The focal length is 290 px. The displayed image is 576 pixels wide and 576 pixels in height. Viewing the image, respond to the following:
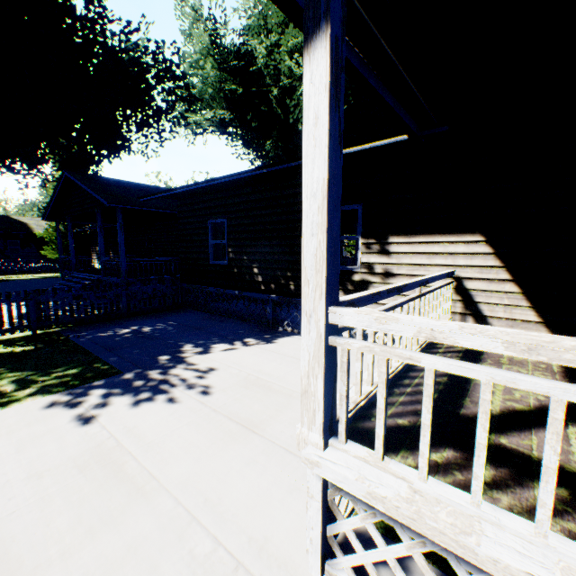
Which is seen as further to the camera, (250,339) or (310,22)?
(250,339)

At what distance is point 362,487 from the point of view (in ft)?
5.62

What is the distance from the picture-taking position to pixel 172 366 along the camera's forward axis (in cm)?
611

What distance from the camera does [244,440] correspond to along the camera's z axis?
3736mm

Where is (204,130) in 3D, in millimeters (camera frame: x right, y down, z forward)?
(-10018, -18898, 34656)

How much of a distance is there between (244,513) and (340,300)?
223cm

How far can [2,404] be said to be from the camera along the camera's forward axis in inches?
181

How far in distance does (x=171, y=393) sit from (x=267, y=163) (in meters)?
46.7

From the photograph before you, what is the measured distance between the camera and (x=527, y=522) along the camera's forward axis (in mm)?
1422

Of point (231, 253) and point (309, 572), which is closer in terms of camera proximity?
point (309, 572)

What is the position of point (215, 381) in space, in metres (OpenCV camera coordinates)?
(-1.37, 1.76, 5.44)

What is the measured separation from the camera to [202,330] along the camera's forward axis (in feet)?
29.0

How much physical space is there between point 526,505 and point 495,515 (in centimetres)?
40

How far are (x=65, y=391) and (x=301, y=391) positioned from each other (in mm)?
5084

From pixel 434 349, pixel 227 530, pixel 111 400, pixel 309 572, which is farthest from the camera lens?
pixel 111 400

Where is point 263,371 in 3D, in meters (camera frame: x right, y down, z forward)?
(-0.51, 1.70, 5.89)

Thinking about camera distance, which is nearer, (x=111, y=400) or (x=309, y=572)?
(x=309, y=572)

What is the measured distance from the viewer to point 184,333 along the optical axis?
8562 mm

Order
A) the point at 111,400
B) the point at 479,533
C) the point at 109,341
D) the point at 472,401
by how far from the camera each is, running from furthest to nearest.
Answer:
the point at 109,341 → the point at 111,400 → the point at 472,401 → the point at 479,533

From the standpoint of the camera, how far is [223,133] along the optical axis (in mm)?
40719

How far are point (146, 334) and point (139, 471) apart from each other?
5.85m

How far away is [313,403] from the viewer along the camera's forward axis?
6.65 feet

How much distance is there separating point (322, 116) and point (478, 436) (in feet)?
6.51
